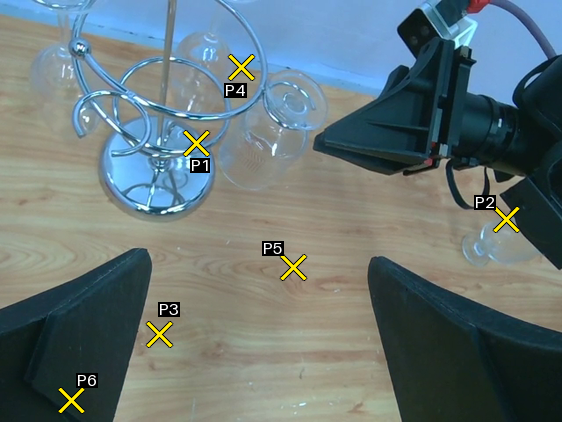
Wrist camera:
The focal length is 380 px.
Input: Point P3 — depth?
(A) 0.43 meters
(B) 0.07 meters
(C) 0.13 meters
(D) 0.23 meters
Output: (A) 0.43 meters
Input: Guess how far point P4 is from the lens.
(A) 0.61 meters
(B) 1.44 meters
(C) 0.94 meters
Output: (A) 0.61 meters
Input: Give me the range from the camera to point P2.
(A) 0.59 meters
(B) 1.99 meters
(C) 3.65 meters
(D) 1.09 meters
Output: (A) 0.59 meters
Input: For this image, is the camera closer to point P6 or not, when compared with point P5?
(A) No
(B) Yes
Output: (B) Yes
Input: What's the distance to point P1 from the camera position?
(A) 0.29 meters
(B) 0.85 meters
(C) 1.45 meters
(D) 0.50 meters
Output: (D) 0.50 meters
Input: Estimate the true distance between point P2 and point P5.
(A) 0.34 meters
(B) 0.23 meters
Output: (A) 0.34 meters
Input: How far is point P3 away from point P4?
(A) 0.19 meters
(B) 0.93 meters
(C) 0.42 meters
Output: (C) 0.42 meters
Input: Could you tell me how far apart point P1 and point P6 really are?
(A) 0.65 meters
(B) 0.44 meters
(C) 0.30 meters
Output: (B) 0.44 meters
